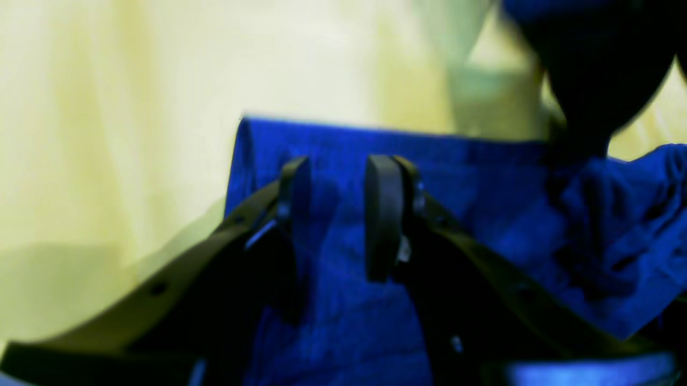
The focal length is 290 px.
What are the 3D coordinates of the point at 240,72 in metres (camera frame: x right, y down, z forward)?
(-0.050, -0.057, 0.132)

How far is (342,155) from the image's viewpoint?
15.7cm

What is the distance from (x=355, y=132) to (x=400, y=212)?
8.1 cm

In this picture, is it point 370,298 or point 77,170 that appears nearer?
point 77,170

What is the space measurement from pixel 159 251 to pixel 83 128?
0.177 ft

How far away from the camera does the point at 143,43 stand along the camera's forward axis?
11.5 cm

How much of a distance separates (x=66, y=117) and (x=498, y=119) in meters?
0.241

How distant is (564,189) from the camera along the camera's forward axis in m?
0.240

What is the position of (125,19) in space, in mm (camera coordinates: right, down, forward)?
(-88, -69, 112)

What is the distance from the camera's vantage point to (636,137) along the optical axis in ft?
1.043

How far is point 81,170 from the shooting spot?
0.108 metres

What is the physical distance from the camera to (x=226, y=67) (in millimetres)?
130

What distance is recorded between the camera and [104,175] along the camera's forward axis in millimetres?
112

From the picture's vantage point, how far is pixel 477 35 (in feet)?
0.663

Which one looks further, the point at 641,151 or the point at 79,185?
the point at 641,151

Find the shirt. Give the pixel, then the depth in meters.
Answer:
(483, 214), 0.206 meters

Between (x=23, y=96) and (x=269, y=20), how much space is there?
98 mm

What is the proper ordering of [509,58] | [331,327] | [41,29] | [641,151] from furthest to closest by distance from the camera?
1. [641,151]
2. [509,58]
3. [331,327]
4. [41,29]
